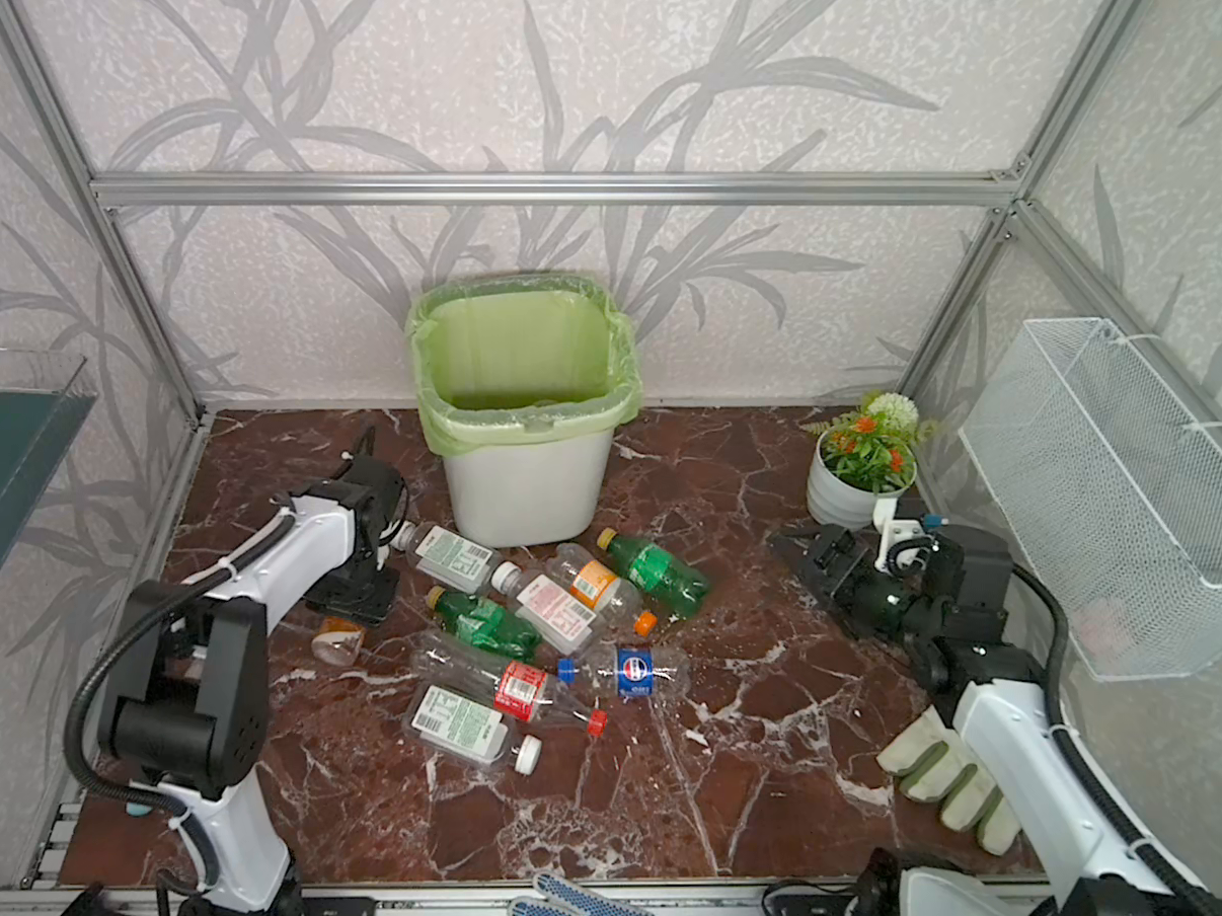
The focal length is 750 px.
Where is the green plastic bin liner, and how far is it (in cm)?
(495, 359), 104.4 cm
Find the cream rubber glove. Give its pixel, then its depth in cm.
(931, 769), 84.7 cm
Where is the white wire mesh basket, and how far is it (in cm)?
(1143, 568), 78.9 cm
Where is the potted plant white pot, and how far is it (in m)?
(868, 453), 0.952 m
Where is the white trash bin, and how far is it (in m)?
(524, 493), 1.011 m
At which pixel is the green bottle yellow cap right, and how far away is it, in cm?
(673, 587), 96.5 cm
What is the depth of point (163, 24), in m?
0.836
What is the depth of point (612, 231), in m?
1.046
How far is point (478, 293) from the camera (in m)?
0.966
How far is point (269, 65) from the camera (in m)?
0.872
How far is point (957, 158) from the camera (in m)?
0.966
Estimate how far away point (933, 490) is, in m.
1.184
